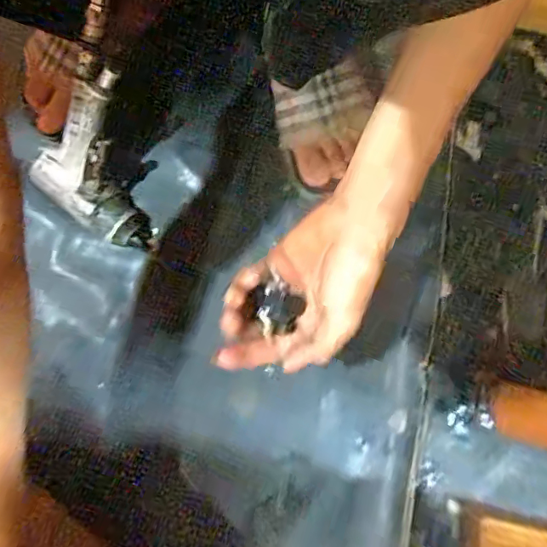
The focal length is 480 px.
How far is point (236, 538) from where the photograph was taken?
0.51 meters

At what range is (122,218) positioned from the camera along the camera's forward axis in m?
0.47

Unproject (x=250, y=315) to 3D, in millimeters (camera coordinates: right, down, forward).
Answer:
(-18, 26, 363)

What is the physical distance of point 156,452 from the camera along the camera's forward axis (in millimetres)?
510

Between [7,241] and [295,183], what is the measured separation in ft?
1.03

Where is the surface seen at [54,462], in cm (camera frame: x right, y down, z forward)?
(-20.6, 16.7, 48.1)

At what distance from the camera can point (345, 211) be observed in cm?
33.9

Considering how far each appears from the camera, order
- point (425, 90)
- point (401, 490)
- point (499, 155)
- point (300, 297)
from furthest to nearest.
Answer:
point (499, 155), point (401, 490), point (300, 297), point (425, 90)

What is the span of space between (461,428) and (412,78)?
1.163 feet

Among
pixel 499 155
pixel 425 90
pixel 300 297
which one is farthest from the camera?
pixel 499 155

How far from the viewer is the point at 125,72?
42.1cm

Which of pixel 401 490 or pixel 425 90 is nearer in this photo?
pixel 425 90

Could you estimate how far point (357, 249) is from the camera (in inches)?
13.01

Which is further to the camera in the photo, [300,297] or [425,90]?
[300,297]

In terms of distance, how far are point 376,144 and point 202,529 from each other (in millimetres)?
390

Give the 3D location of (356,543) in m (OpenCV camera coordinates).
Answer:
(0.070, 0.229, 0.497)

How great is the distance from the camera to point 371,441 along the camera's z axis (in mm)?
513

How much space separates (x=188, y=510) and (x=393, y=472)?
195 mm

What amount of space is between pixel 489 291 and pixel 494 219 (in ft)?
0.27

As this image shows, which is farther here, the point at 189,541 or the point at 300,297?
the point at 189,541

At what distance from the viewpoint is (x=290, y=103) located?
473 mm

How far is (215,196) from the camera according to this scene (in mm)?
529

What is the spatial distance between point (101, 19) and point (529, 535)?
57.5 cm
